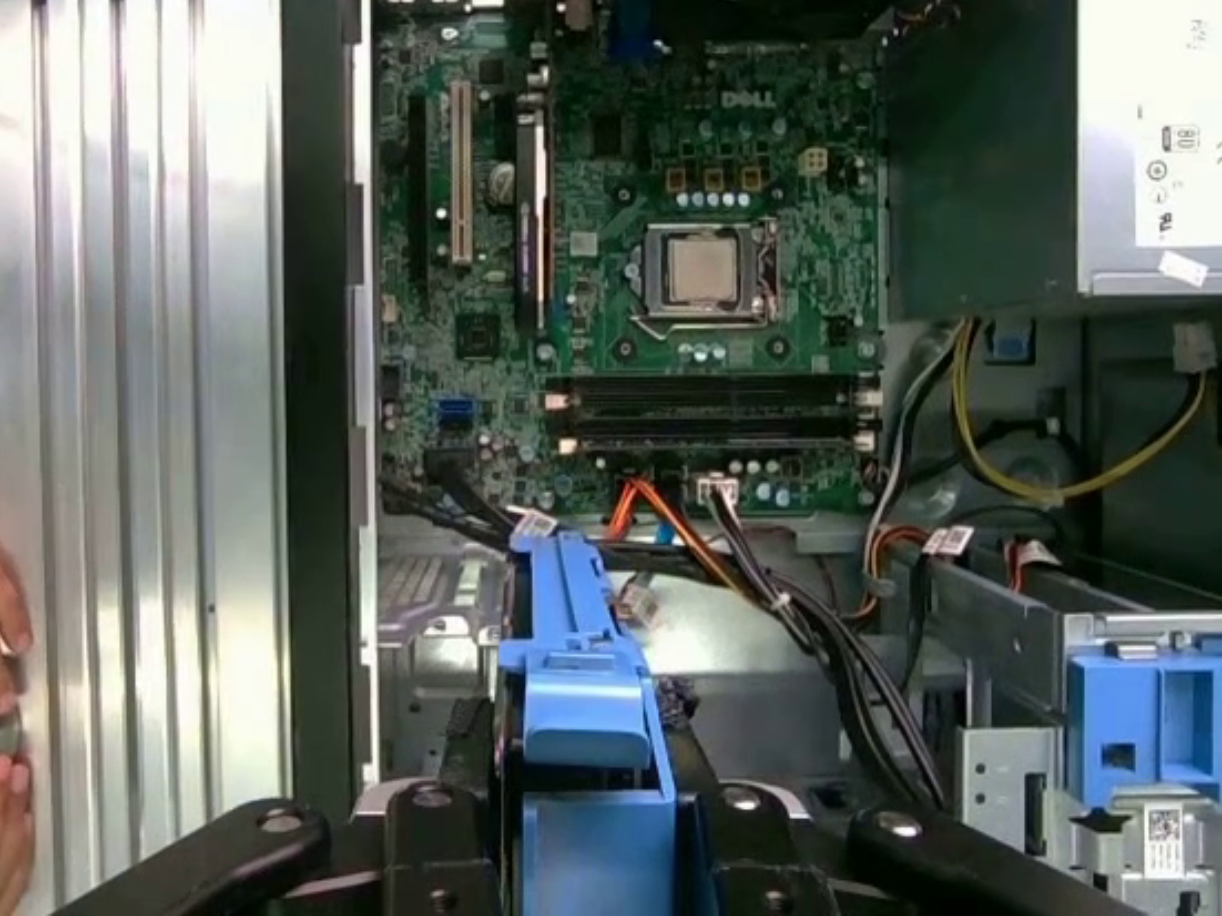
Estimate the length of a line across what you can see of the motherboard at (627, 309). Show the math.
True size ≈ 20.0 cm
Edge pixels: (626, 474), (631, 61)
Size in pixels = √((631 − 626)² + (474 − 61)²) = 413 px
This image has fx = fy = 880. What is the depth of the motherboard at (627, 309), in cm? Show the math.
Depth = focal length × true size ÷ size in pixels = 880 × 20.0 ÷ 413 = 42.6 cm
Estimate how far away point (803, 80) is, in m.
0.42
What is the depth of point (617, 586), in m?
0.39
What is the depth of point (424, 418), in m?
0.42
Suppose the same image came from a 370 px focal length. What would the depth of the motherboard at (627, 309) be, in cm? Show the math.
Depth = focal length × true size ÷ size in pixels = 370 × 20.0 ÷ 413 = 17.9 cm
